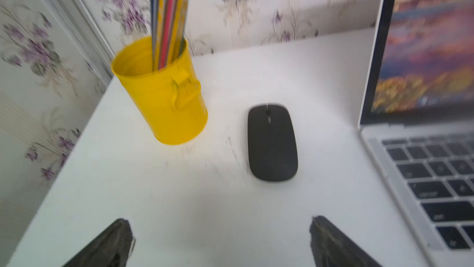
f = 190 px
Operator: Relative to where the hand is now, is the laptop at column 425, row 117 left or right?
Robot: Right
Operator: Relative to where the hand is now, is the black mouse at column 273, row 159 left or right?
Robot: Right
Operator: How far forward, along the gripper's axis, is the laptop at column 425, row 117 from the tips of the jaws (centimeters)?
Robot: Approx. 13.3 centimeters
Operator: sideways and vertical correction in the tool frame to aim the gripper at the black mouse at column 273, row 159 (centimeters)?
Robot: Right: 5.9 centimeters, then down: 4.7 centimeters
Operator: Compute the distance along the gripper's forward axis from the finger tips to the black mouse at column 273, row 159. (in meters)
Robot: Approx. 0.109 meters
